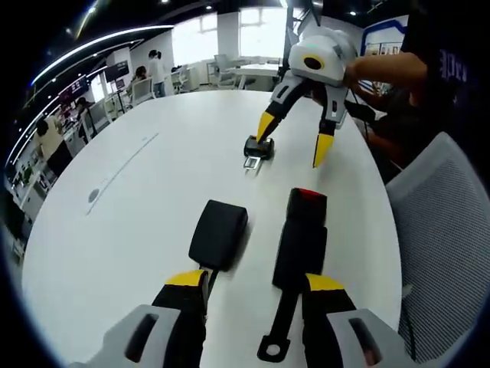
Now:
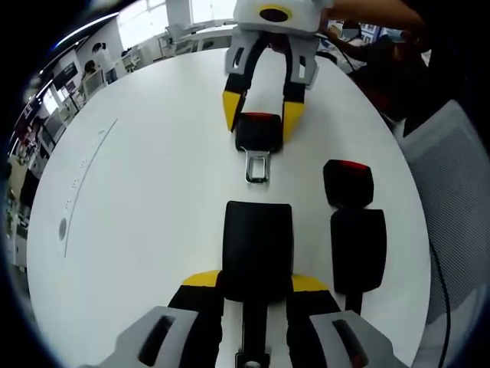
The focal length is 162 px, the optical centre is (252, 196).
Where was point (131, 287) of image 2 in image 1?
[134, 240]
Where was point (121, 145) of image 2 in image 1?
[160, 150]
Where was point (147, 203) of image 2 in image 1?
[167, 192]
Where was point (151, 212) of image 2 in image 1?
[168, 198]
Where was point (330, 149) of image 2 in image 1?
[307, 183]
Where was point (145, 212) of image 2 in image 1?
[164, 196]
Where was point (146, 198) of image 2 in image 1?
[168, 189]
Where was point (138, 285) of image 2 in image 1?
[139, 239]
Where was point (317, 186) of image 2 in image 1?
[284, 206]
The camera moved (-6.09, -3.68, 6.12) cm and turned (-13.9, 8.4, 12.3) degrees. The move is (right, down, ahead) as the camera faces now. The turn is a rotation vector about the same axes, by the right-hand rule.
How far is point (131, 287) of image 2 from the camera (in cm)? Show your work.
In image 1: (134, 240)
Lens distortion: too large to triangulate
Estimated depth ≈ 11.5 cm
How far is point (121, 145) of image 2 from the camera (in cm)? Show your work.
In image 1: (160, 150)
Lens distortion: too large to triangulate
Estimated depth ≈ 19.5 cm
